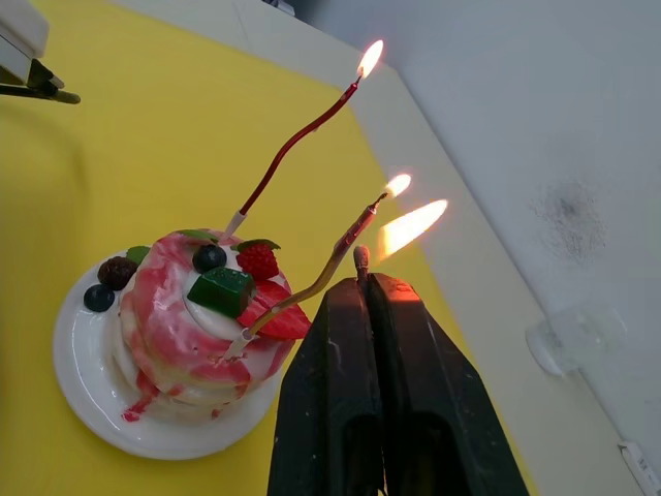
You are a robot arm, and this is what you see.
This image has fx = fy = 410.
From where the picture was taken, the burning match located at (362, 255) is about 11.6 cm away.
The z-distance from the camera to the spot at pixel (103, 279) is 20.8 cm.
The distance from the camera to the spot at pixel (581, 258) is 58.6 cm.
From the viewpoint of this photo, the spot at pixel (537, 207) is 64.0 cm away.
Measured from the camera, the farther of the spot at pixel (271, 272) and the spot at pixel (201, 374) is the spot at pixel (271, 272).
